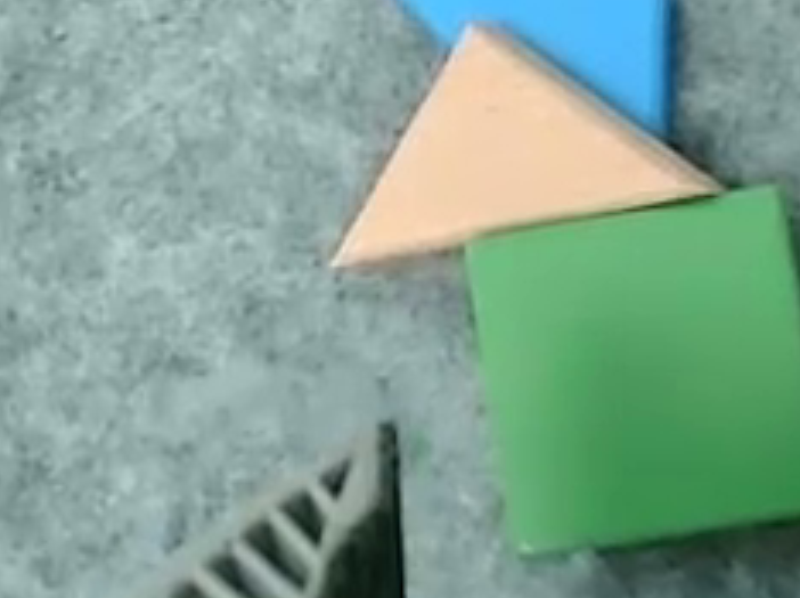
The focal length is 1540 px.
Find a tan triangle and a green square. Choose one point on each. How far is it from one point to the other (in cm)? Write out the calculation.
Tan triangle: pixel (511, 145), depth ≈ 15.6 cm
Green square: pixel (647, 357), depth ≈ 14.9 cm
Difference in the image plane ≈ 2.5 cm
Depth difference = 15.6 - 14.9 = 0.7 cm
Straight-line distance = sqrt(difference in the image plane^2 + depth difference^2) = sqrt(2.5^2 + 0.7^2) = 2.6 cm
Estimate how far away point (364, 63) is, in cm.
17.8
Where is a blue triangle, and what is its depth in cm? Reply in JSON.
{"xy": [593, 22], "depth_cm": 16.6}
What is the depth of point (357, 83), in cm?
17.7
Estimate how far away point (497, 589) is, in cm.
15.7
